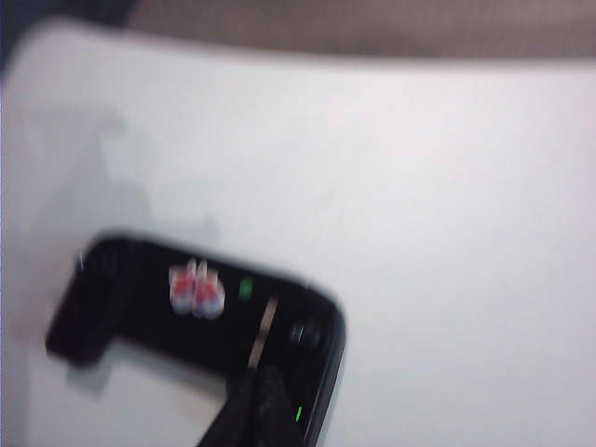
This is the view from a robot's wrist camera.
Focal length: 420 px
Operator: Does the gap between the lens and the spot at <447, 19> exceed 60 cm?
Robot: Yes.
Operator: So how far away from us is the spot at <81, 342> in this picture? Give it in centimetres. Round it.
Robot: Around 32 cm.
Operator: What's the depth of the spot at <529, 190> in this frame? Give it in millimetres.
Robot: The depth is 292 mm.
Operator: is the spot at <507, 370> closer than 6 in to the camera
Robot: No.
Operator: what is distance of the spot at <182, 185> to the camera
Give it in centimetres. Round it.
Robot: About 38 cm.
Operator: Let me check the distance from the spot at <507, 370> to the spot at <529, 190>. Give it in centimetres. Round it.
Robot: About 12 cm, straight-line.
